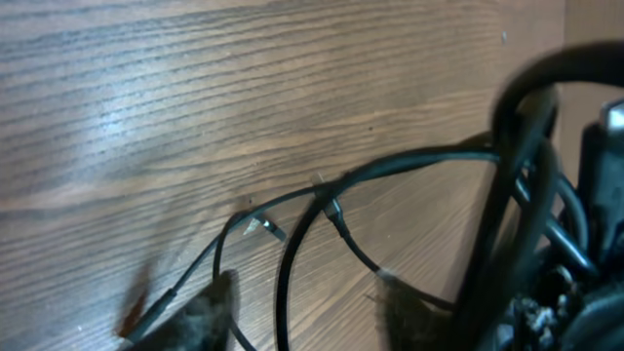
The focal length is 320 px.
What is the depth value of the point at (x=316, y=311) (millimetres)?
303mm.
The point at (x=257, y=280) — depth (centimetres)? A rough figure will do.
26cm.
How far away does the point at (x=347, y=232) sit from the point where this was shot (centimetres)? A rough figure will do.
32cm.
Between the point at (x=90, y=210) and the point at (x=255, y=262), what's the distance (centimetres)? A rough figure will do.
12cm.
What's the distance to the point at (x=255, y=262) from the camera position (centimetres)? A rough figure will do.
26cm.
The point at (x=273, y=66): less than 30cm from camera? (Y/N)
Y.
